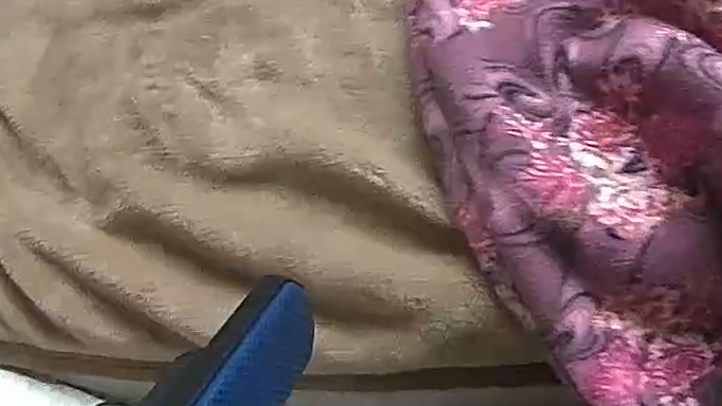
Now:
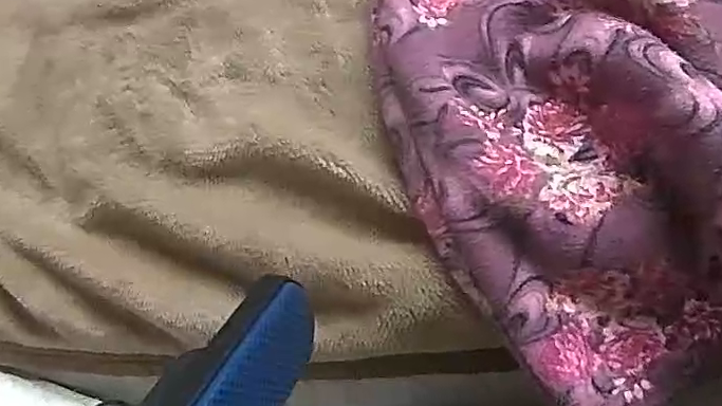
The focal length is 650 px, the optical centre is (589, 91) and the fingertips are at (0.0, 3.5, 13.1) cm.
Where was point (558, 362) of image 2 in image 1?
[604, 381]
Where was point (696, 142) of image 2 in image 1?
out of view
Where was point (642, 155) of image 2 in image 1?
[692, 167]
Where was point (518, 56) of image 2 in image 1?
[564, 62]
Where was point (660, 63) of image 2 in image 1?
[716, 75]
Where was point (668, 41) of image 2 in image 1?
out of view
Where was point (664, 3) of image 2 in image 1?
[718, 11]
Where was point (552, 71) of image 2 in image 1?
[600, 79]
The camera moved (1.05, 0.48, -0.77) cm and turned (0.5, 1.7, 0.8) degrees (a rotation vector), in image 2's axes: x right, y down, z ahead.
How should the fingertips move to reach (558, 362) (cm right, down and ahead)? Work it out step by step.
Same point in image 1: (604, 381)
Lens distortion: too large to triangulate
Estimated depth ~ 19.7 cm
Right of the camera ~ -1.0 cm
Down from the camera ~ 8.8 cm
From the fingertips = (right, down, depth) - fingertips = (-1.0, 8.8, 19.7) - (0.0, 3.5, 13.1) = (-1.0, 5.3, 6.6) cm
Between the fingers? no
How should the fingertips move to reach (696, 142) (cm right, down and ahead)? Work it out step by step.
Same point in image 1: out of view, so can't triangulate
Estimated depth ~ 19.6 cm
Right of the camera = (x - centre x) * depth / focal length = (696 - 589) * 19.6 / 650 = 3.2 cm
Down from the camera = (y - centre y) * depth / focal length = (142 - 91) * 19.6 / 650 = 1.5 cm
From the fingertips = (right, down, depth) - fingertips = (3.2, 1.5, 19.6) - (0.0, 3.5, 13.1) = (3.2, -2.0, 6.5) cm
Between the fingers? no
